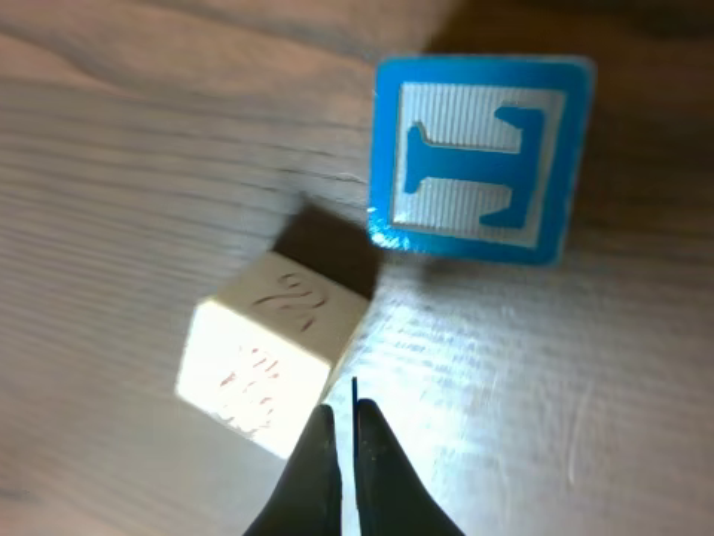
> If I'm looking through this camera, how far away is pixel (192, 435)?
Roughly 16 centimetres.
> Please report the distance between the lens and pixel (223, 308).
Roughly 10 centimetres from the viewpoint.
> Which lies at a shorter distance from the camera: pixel (446, 238) or pixel (635, 425)?
Pixel (446, 238) is closest.
> Report the depth value at pixel (88, 122).
Around 13 centimetres.
